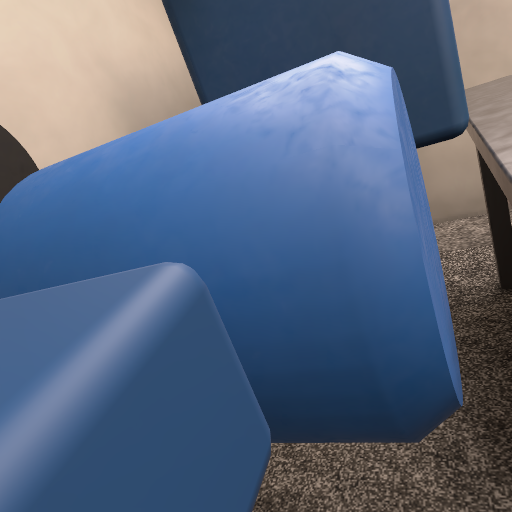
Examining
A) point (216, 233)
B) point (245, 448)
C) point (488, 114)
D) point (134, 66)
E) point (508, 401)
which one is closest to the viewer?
point (245, 448)

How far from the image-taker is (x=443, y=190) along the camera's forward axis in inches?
97.06

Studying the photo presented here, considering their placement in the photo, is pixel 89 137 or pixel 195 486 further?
pixel 89 137

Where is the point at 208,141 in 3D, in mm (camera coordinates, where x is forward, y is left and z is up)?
(435, 48, 117)

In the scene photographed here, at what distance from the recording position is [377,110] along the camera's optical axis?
1.258 ft

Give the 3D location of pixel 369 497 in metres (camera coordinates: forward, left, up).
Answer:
(1.138, -0.303, -0.644)

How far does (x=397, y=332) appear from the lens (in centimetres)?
35.4

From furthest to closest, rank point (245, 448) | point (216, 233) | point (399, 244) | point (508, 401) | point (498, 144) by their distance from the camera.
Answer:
point (508, 401) → point (498, 144) → point (216, 233) → point (399, 244) → point (245, 448)

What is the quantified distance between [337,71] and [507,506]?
42.94 inches

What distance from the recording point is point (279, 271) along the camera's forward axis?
36.5 centimetres

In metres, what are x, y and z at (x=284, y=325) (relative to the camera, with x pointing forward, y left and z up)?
(0.373, -0.025, -0.061)

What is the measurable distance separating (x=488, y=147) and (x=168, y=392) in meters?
0.89

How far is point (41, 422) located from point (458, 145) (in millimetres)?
2587

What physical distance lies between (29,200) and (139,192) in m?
0.20

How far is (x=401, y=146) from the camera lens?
37.2 cm

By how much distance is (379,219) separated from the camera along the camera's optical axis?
34.6 centimetres

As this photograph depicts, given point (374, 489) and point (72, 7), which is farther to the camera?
point (72, 7)

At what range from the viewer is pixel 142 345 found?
0.552ft

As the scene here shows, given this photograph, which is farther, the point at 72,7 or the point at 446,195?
the point at 446,195

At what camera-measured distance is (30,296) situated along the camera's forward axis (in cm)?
24.5

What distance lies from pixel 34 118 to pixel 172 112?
2.251ft

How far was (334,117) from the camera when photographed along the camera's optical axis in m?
0.37

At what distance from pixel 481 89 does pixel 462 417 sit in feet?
3.58
